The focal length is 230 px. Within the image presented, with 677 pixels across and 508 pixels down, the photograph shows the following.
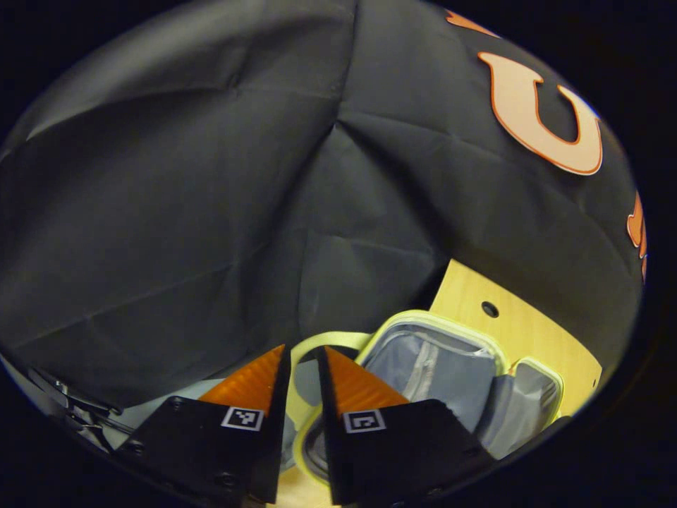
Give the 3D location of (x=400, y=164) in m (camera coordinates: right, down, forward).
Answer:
(0.152, -0.234, 0.478)

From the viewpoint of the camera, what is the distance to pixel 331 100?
42.2 cm

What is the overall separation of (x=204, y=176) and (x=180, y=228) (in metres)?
0.125

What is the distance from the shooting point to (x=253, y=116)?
0.336 m

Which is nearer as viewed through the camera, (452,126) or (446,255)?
(452,126)

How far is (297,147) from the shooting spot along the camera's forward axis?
0.473 meters

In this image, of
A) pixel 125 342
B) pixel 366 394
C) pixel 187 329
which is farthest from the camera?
pixel 187 329

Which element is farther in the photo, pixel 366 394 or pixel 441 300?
pixel 441 300

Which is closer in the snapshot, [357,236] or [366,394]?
[366,394]

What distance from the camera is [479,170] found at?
1.266 ft

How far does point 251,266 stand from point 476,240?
598 mm

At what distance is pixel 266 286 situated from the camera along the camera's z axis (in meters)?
0.666

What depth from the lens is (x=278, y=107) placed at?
0.362 m

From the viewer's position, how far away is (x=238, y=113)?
1.010 feet

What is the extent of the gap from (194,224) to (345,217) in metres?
0.380

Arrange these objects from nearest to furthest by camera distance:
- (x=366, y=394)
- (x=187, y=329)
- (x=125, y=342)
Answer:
1. (x=366, y=394)
2. (x=125, y=342)
3. (x=187, y=329)

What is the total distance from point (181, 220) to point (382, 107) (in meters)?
0.502

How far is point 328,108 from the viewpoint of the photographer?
44.1 cm

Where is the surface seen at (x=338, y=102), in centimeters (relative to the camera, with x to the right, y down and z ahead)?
(1.5, -41.1, 42.9)

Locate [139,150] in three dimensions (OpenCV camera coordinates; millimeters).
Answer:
(-302, -191, 212)

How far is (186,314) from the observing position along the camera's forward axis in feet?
1.568

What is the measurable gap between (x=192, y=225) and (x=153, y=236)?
87mm

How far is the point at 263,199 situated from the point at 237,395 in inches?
19.25
